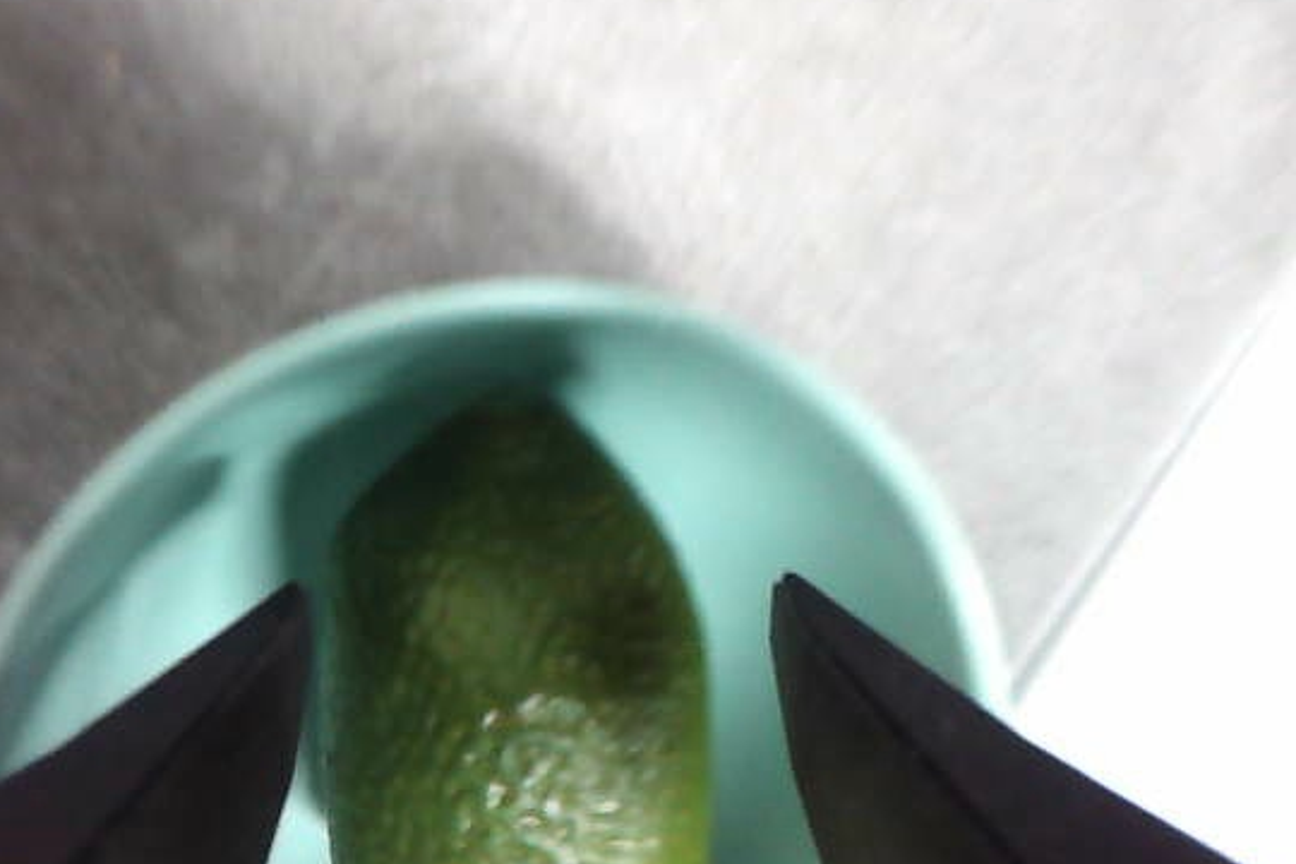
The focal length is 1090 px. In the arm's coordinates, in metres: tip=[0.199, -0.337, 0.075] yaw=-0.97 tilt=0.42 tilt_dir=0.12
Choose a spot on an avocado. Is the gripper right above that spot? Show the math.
Avocado: at (512, 694)
Where the gripper would land: (554, 610)
Gap right in the picture ~ -0.005 m
Gap up in the picture ~ -0.009 m
Picture right, in the arm's axes = (cos(yaw), sin(yaw)) = (cos(-0.97), sin(-0.97)) = (0.565, -0.825)
Picture up, in the arm's axes = (-sin(yaw), cos(yaw)) = (0.825, 0.565)
Move = gap right * picture right + gap up * picture up = -0.005 * (0.565, -0.825) + (-0.009) * (0.825, 0.565) = (-0.010, -0.001) m
Target = tip + move = (0.199, -0.337) + (-0.010, -0.001) = (0.189, -0.338) m
Distance to move = sqrt((-0.010)**2 + (-0.001)**2) = 0.010 m
Lined up (within 0.02 m)? 0.010 < 0.02, so yes
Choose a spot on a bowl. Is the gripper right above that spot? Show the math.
Bowl: at (817, 495)
Where the gripper would land: (554, 610)
Gap right in the picture ~ 0.048 m
Gap up in the picture ~ 0.007 m
Picture right, in the arm's axes = (cos(yaw), sin(yaw)) = (cos(-0.97), sin(-0.97)) = (0.565, -0.825)
Picture up, in the arm's axes = (-sin(yaw), cos(yaw)) = (0.825, 0.565)
Move = gap right * picture right + gap up * picture up = 0.048 * (0.565, -0.825) + 0.007 * (0.825, 0.565) = (0.033, -0.036) m
Target = tip + move = (0.199, -0.337) + (0.033, -0.036) = (0.232, -0.373) m
Distance to move = sqrt(0.033**2 + (-0.036)**2) = 0.049 m
Lined up (within 0.02 m)? 0.049 >= 0.02, so no
